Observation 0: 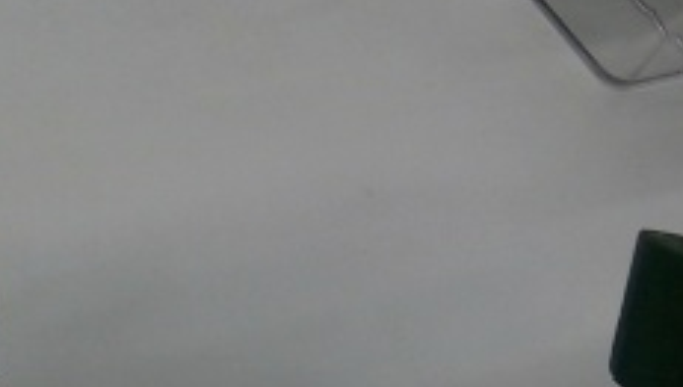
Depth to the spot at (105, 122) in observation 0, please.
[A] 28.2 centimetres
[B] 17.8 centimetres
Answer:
[B] 17.8 centimetres
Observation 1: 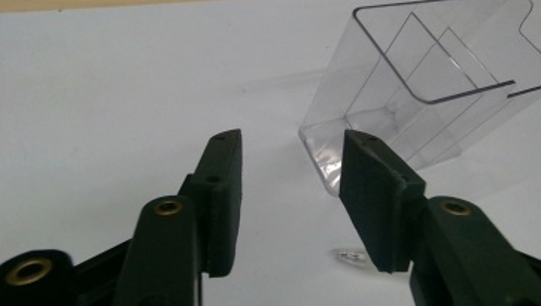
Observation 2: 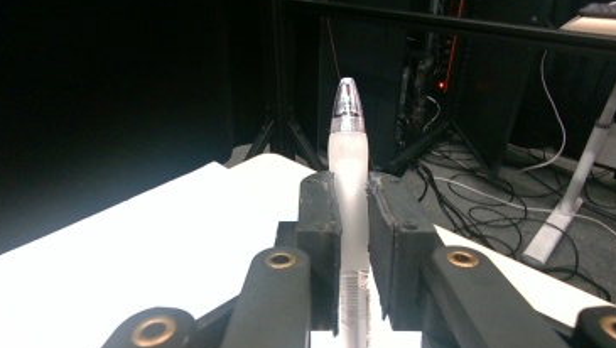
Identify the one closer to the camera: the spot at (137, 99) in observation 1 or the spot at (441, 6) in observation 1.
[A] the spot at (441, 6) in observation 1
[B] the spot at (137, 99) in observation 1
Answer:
[A] the spot at (441, 6) in observation 1
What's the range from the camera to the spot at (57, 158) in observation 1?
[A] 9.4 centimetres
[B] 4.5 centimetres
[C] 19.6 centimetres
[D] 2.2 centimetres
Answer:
[C] 19.6 centimetres
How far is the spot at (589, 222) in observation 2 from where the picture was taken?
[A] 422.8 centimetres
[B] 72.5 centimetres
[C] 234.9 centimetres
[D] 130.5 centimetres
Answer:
[D] 130.5 centimetres
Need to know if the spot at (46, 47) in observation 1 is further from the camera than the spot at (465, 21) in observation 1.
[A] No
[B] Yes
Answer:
[B] Yes
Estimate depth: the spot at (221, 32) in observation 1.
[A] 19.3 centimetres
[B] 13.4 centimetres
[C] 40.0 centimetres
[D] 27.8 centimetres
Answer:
[D] 27.8 centimetres
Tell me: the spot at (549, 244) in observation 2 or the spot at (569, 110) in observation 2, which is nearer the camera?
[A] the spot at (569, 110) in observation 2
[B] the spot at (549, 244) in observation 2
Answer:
[B] the spot at (549, 244) in observation 2
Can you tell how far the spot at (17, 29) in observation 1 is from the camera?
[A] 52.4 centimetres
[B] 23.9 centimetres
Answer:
[B] 23.9 centimetres
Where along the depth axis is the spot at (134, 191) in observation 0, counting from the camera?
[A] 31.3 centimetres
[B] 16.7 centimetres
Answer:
[B] 16.7 centimetres
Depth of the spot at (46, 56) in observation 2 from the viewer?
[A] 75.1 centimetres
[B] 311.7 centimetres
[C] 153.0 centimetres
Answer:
[A] 75.1 centimetres
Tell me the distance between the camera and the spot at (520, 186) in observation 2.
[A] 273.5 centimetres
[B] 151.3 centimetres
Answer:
[B] 151.3 centimetres
